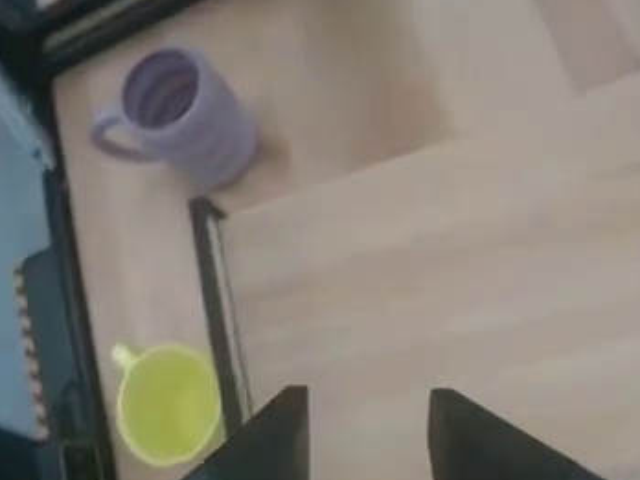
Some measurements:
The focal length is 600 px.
(1) Moving the purple mug near x=188, y=118 the least distance sideways to touch a side border, which border, right or left, would it touch?
Solution: left
(2) Taking the top-left corner as the origin, which would have the minimum y pixel coordinate, the purple mug near x=188, y=118 or the yellow-green mug near x=168, y=394?
Solution: the purple mug
